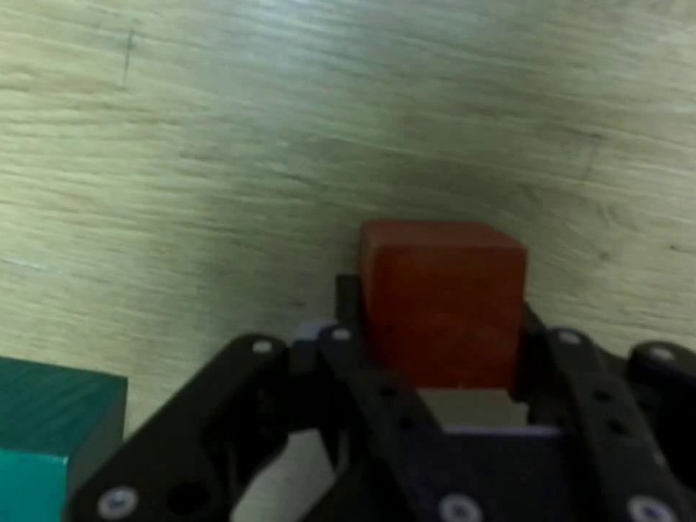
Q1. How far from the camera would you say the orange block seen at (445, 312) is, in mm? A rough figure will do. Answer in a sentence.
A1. Judging by eye, the orange block seen at (445, 312) is 139mm from the camera.

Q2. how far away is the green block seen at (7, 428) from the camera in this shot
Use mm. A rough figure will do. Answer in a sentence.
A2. The depth at the green block seen at (7, 428) is 153mm.

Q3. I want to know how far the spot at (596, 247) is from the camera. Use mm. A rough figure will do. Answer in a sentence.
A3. The depth of the spot at (596, 247) is 191mm.

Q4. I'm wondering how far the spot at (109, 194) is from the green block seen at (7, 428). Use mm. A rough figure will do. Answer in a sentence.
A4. The vector from the green block seen at (7, 428) to the spot at (109, 194) has a length of 80mm.

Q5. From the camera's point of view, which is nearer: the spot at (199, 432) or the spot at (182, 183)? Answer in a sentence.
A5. Of the spot at (199, 432) and the spot at (182, 183), the camera is closer to the spot at (199, 432).

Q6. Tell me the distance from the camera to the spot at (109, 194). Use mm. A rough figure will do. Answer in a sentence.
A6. Relative to the camera, the spot at (109, 194) sits at a depth of 179mm.

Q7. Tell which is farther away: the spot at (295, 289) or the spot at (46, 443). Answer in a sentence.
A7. When the spot at (295, 289) and the spot at (46, 443) are compared by camera distance, the farther is the spot at (295, 289).

